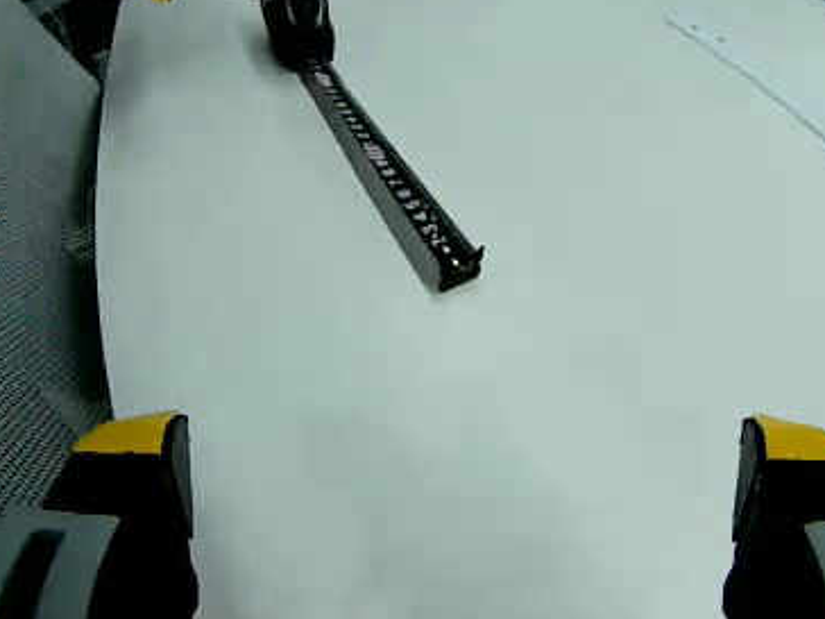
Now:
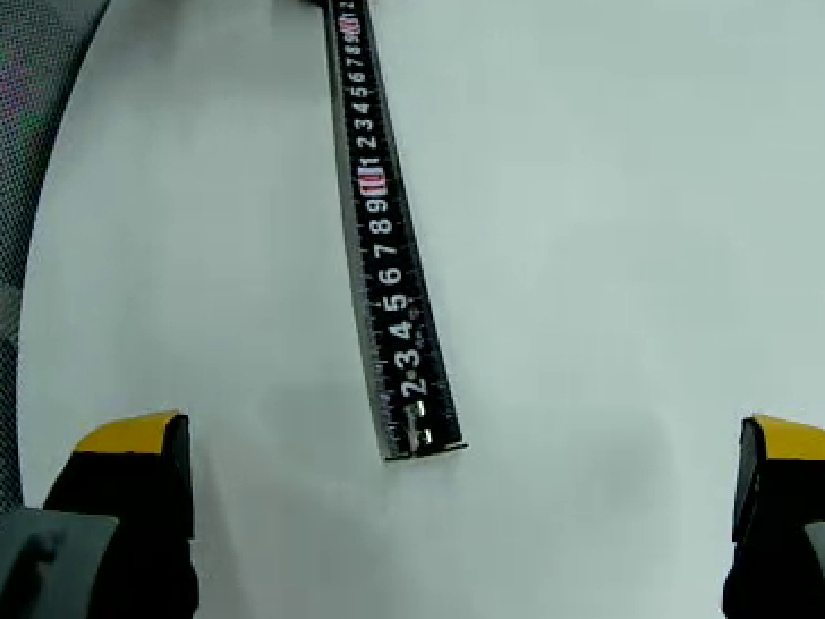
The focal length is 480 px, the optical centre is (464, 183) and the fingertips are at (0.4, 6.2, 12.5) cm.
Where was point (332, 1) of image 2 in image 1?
[306, 64]
